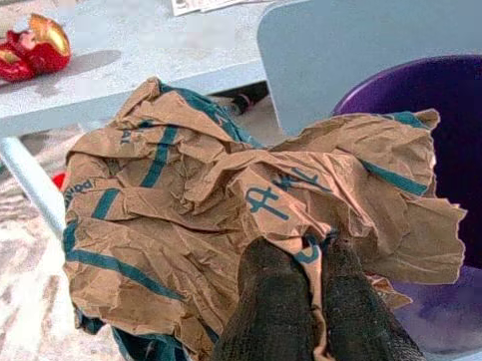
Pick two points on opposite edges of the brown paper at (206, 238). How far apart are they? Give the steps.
Actual size ≈ 11.9 cm
Endpoints: (66, 222), (459, 267)
Apparent size = √((459 - 66)² + (267 - 222)²) = 396 px
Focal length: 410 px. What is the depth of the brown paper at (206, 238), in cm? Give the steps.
Depth = focal length · actual size / apparent size = 410 · 11.9 / 396 = 12.3 cm
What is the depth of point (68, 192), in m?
0.130
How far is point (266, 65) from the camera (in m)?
0.526
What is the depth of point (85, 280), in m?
0.114
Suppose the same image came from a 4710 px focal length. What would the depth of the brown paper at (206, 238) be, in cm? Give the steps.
Depth = focal length · actual size / apparent size = 4710 · 11.9 / 396 = 141.5 cm
